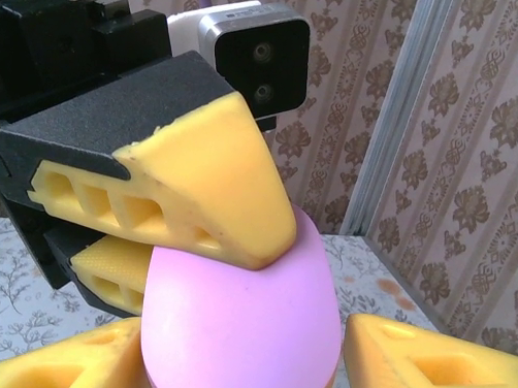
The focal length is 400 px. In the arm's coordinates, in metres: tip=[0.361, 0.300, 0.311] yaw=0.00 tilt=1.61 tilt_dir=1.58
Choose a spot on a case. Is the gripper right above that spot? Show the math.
Case: pixel (243, 337)
Going straight down, the gripper lands at: (250, 334)
Error right in the image: about -0.005 m
Error up in the image: about -0.014 m
Image right, in the arm's axes = (cos(yaw), sin(yaw)) = (cos(0.00), sin(0.00)) = (1.000, 0.000)
Image up, in the arm's axes = (-sin(yaw), cos(yaw)) = (0.000, 1.000)
Move = error right * image right + error up * image up = -0.005 * (1.000, 0.000) + (-0.014) * (0.000, 1.000) = (-0.005, -0.014) m
New position = tip + move = (0.361, 0.300) + (-0.005, -0.014) = (0.356, 0.286) m
Length of the move = sqrt((-0.005)^2 + (-0.014)^2) = 0.015 m
Lined up (within 0.02 m)? 0.015 < 0.02, so yes
